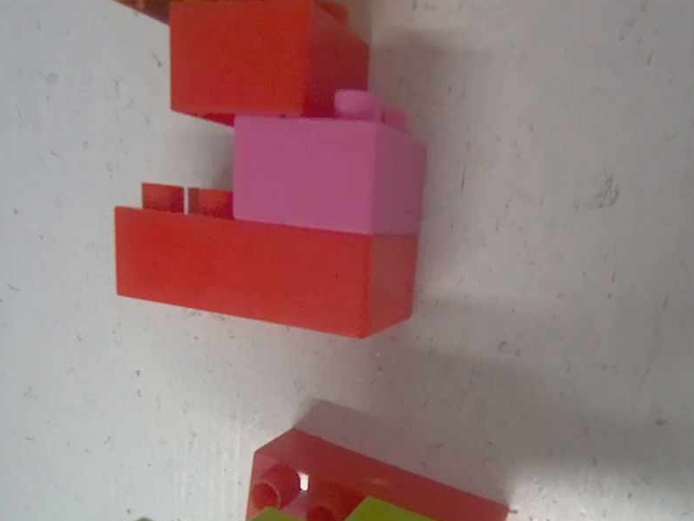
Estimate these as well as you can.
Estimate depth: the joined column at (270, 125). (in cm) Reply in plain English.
Measured from the camera, the joined column at (270, 125) is 11.9 cm away.

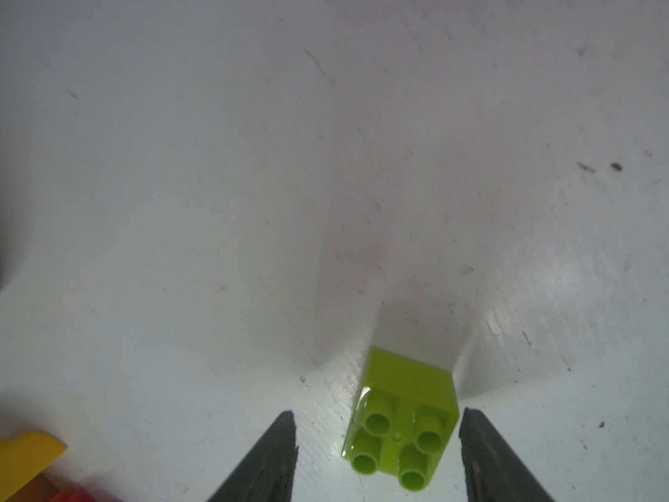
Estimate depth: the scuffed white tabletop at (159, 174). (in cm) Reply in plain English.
Measured from the camera, the scuffed white tabletop at (159, 174) is 9.9 cm away.

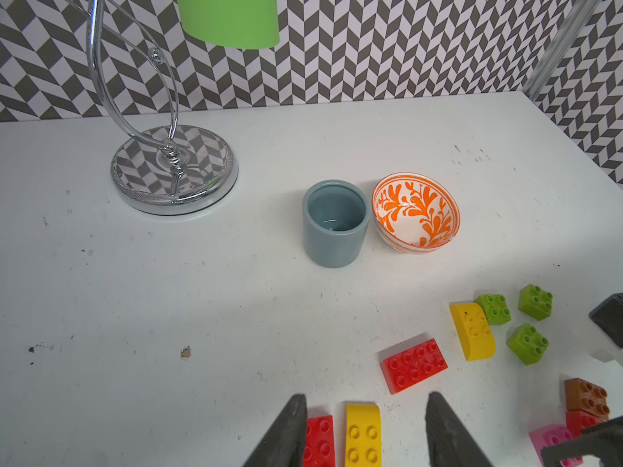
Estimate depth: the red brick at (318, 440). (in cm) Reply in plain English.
Measured from the camera, the red brick at (318, 440) is 21.9 cm away.

